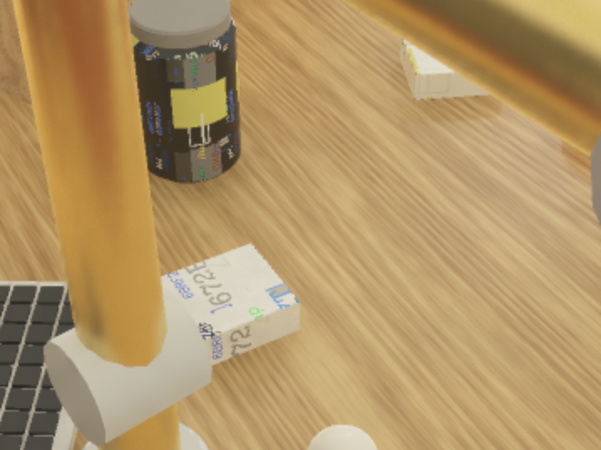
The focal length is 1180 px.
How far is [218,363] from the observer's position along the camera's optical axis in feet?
2.551

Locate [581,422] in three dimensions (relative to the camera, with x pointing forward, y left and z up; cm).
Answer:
(73.9, -17.3, -12.2)

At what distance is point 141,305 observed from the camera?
0.566 meters

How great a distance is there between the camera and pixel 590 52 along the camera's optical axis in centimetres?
27.4

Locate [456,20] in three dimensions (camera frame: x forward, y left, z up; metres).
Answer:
(0.295, -0.039, 0.051)

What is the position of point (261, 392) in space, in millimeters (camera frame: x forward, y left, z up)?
(758, 25, -107)

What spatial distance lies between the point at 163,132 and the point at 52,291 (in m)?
0.158

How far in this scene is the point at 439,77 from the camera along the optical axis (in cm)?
100.0

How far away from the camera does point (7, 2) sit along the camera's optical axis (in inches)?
37.55

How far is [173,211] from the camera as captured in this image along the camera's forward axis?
90.0 cm

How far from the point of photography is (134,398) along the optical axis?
588mm

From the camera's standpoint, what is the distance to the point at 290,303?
0.782 metres

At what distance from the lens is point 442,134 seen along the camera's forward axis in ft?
3.197
